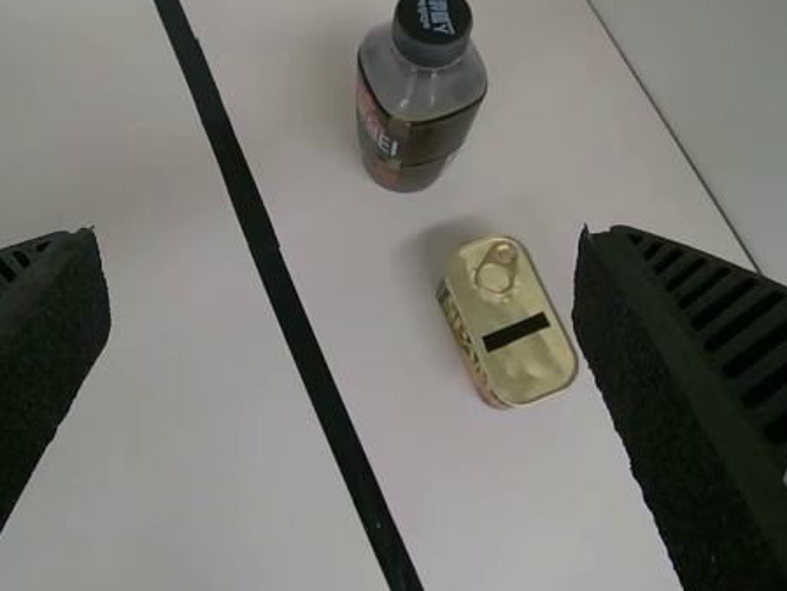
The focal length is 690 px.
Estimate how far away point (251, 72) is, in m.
0.511
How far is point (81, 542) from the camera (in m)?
0.392
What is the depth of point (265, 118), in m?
0.498
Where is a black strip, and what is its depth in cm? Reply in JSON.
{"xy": [246, 200], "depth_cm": 47.4}
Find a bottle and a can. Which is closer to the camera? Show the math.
Bottle: pixel (421, 72), depth ≈ 35.8 cm
Can: pixel (516, 346), depth ≈ 40.6 cm
Depths: 35.8 < 40.6
Answer: bottle
